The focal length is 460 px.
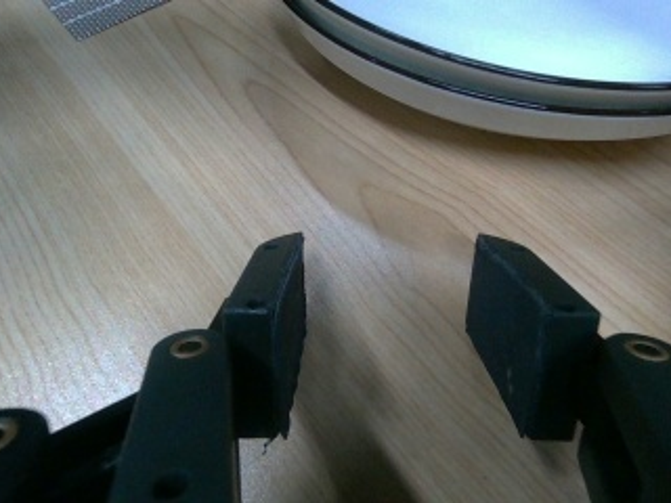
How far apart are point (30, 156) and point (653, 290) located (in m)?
0.180

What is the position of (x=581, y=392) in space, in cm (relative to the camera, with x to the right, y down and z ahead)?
(3.8, 2.2, 6.8)

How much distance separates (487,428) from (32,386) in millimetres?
102

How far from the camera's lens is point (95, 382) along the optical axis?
10.4cm

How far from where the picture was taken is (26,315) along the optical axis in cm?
11.3

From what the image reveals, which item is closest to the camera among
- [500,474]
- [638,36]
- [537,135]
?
[500,474]

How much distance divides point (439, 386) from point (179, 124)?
111mm

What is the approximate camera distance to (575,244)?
12.0 cm

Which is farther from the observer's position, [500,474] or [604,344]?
[500,474]

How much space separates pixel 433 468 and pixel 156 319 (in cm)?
7.2

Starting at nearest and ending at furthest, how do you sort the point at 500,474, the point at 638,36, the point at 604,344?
1. the point at 604,344
2. the point at 500,474
3. the point at 638,36

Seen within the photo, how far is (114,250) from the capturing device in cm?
12.2

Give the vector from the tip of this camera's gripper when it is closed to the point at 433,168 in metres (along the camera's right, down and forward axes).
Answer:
(0.018, -0.033, 0.022)

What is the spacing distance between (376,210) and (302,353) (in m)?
0.045

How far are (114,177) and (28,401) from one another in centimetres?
6.5

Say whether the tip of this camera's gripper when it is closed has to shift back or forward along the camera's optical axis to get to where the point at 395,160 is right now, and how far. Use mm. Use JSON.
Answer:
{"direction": "forward", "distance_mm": 24}

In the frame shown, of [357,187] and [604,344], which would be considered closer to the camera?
[604,344]

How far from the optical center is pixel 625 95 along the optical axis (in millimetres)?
94

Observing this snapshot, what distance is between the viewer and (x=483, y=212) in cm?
12.6

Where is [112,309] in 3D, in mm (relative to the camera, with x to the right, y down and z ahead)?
(-55, 14, 114)

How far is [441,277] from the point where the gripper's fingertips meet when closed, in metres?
0.017

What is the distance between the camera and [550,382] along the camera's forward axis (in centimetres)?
6.9

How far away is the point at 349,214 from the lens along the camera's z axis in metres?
0.127

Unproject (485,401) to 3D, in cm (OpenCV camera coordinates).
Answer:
(3.3, 3.3, 10.0)

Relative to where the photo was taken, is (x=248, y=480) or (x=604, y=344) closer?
(x=604, y=344)

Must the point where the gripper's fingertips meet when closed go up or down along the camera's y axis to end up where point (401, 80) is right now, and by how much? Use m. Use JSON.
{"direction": "up", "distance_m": 0.050}

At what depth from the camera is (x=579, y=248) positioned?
0.120 metres
